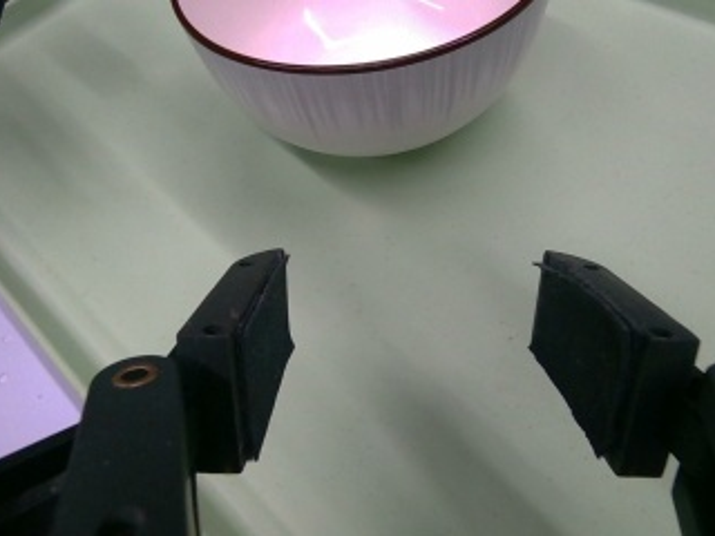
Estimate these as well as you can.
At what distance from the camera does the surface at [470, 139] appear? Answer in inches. 7.2
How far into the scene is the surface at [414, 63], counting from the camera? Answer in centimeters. 11.5
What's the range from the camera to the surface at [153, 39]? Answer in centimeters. 23.3
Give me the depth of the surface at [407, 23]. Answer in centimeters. 20.8
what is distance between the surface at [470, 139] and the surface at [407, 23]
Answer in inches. 2.6
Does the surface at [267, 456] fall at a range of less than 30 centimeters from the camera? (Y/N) Y
